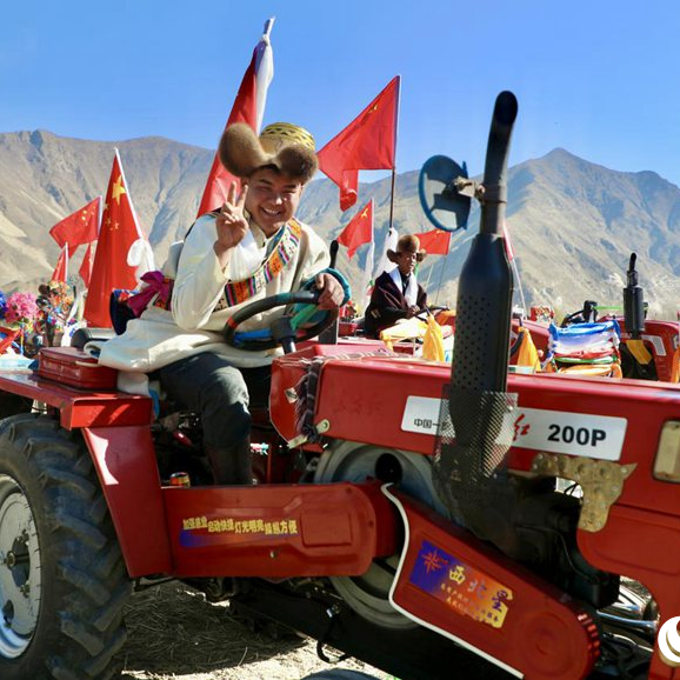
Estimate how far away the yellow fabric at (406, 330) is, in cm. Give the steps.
Edge pixels: (380, 333), (427, 326)
Actual span ≈ 34.9 cm
Span in pixels = √((427 − 380)² + (333 − 326)²) = 48 px
Focal length ≈ 770 px
Distance = focal length × actual span / span in pixels = 770 × 34.9 / 48 = 559.9 cm
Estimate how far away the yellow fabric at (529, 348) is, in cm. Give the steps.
Edge pixels: (528, 329), (528, 369)
Actual span ≈ 29.9 cm
Span in pixels = 369 − 329 = 40 px
Distance = focal length × actual span / span in pixels = 770 × 29.9 / 40 = 575.6 cm
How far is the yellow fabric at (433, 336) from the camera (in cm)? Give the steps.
Edge pixels: (430, 314), (430, 361)
Actual span ≈ 27.9 cm
Span in pixels = 361 − 314 = 47 px
Distance = focal length × actual span / span in pixels = 770 × 27.9 / 47 = 457.1 cm
